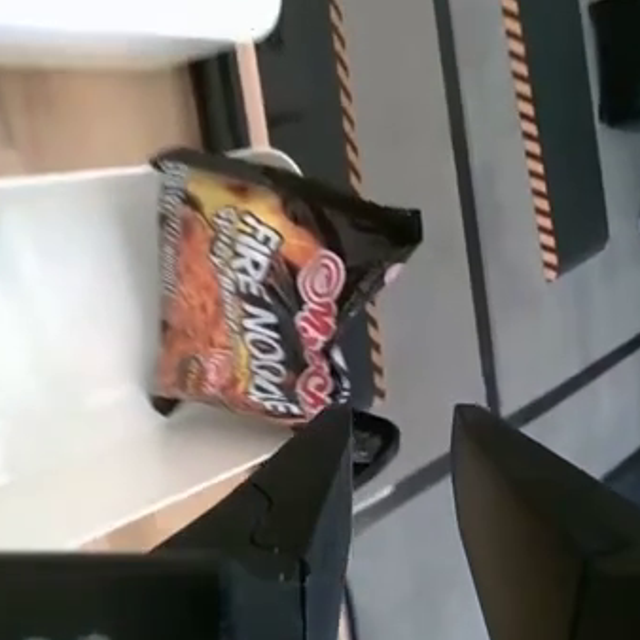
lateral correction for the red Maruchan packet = 0.037m to the left
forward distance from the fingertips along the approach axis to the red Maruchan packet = 0.143m
